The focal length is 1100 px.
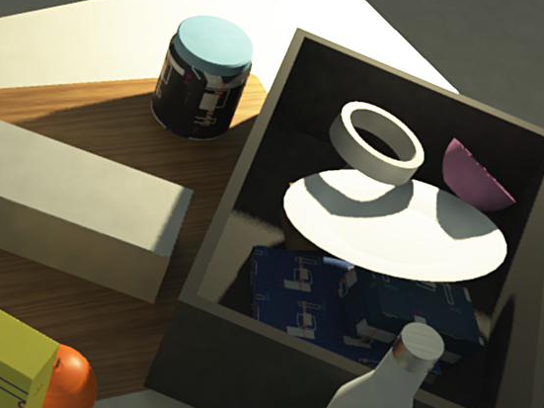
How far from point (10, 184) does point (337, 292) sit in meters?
0.318

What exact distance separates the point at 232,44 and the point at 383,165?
0.200 meters

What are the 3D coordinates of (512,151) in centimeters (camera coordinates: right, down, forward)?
(24.9, -5.4, 115.5)

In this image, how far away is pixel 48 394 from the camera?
0.817 m

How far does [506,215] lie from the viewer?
3.971 ft

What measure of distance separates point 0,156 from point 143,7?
1.249ft

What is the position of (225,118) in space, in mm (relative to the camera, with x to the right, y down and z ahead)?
(-48, -88, 1136)

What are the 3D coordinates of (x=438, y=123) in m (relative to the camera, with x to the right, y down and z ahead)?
(0.173, -0.083, 1.155)

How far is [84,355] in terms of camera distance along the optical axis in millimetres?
926

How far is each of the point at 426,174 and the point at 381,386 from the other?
0.479 metres

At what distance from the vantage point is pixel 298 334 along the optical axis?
38.92 inches

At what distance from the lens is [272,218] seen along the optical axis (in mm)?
1102

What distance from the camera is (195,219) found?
42.23 inches

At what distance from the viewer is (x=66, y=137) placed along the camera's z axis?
1094mm

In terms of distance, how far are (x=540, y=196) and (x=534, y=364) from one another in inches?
9.67

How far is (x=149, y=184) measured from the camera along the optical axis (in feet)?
3.260

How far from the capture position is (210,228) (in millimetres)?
902
